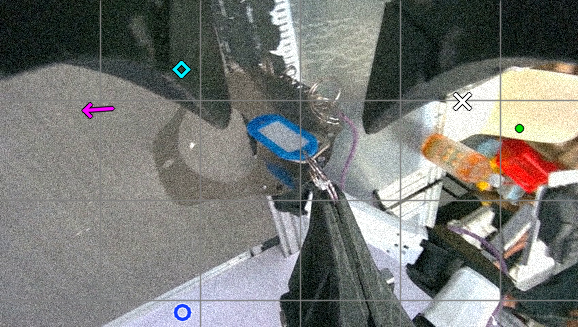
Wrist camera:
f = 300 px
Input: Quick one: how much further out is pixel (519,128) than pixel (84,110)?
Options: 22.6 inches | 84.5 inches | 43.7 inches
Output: 43.7 inches
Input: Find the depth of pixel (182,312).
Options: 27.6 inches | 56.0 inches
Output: 27.6 inches
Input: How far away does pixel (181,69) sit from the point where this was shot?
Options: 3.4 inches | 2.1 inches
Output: 3.4 inches
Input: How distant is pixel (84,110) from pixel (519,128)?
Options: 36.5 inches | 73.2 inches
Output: 73.2 inches
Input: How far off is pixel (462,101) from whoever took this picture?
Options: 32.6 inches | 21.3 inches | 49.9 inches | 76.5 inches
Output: 32.6 inches
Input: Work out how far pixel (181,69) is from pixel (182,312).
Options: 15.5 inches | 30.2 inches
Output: 30.2 inches
